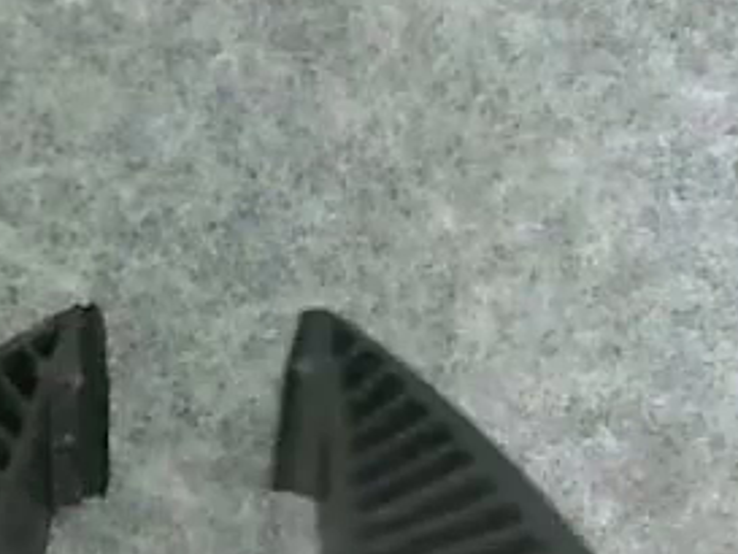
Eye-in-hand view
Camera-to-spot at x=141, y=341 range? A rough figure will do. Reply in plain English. Looks like 14 centimetres.
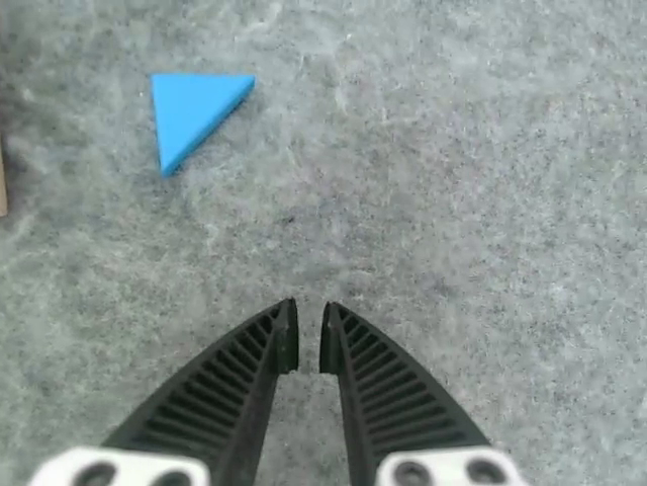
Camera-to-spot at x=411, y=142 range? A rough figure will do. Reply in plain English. Looks like 19 centimetres.
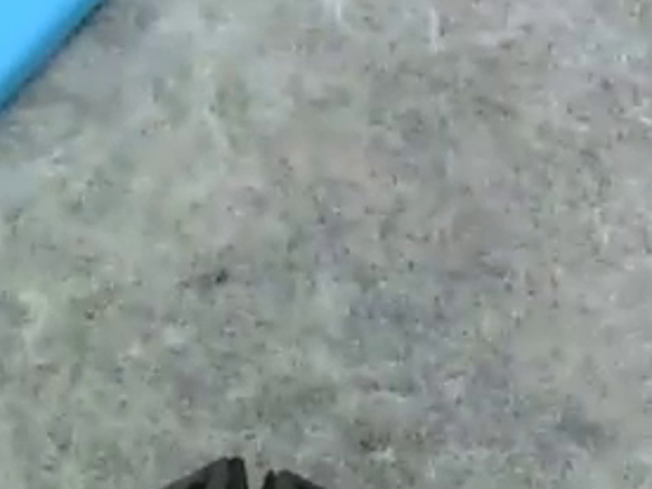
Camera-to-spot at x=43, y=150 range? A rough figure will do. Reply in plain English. Looks like 16 centimetres.
